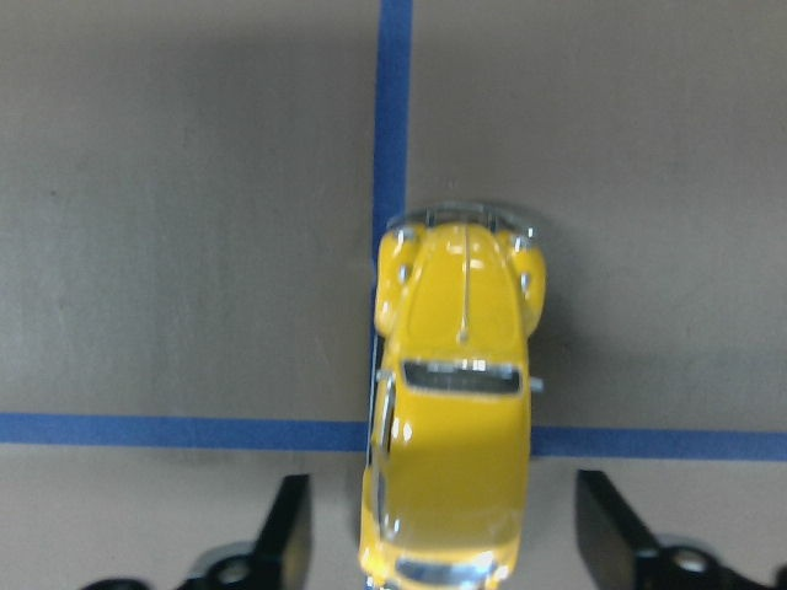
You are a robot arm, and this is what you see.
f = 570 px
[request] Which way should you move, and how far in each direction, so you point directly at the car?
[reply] 2 millimetres to the right / 32 millimetres up.
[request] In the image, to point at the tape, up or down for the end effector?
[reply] Up.
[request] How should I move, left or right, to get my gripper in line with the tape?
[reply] Left.
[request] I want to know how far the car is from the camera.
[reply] 140 millimetres.
